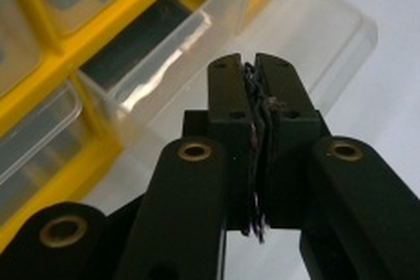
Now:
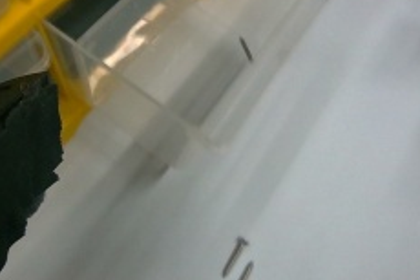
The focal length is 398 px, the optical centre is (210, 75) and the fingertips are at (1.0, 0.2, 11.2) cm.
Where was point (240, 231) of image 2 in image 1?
out of view
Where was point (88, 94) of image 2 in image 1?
[120, 136]
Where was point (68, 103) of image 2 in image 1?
[101, 142]
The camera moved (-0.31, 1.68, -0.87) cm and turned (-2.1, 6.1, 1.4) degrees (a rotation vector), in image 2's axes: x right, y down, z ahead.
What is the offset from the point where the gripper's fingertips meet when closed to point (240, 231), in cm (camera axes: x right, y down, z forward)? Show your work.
In image 1: out of view, so can't triangulate
Depth ≈ 24.9 cm
Right of the camera = (x - centre x) × depth / focal length = (240 - 210) × 24.9 / 398 = 1.9 cm
Down from the camera = (y - centre y) × depth / focal length = (231 - 75) × 24.9 / 398 = 9.8 cm
Offset = (right, down, depth) - fingertips = (1.9, 9.8, 24.9) - (1.0, 0.2, 11.2) = (0.9, 9.6, 13.7) cm
Between the fingers? no
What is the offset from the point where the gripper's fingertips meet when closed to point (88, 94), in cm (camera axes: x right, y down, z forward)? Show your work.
In image 1: (120, 136)
Lens distortion: small
Corrected for the turn = (120, 136) rotated by (2.1, -6.1, -1.4) degrees = (76, 126)
Parallax in y = 126 - 94 = 32 px
Pixels from centre = 126 - 75 = 51 px
Depth = (focal length × move down - pixels from centre × move ahead) / parallax = (398 × 1.68 - 51 × (-0.87)) / 32 = (668.64 - (-44.37)) / 32 = 713.01 / 32 = 22.3 cm
Right of the camera = (x - centre x) × depth / focal length = (88 - 210) × 22.3 / 398 = -6.8 cm
Down from the camera = (y - centre y) × depth / focal length = (94 - 75) × 22.3 / 398 = 1.1 cm
Offset = (right, down, depth) - fingertips = (-6.8, 1.1, 22.3) - (1.0, 0.2, 11.2) = (-7.8, 0.9, 11.1) cm
Between the fingers? no
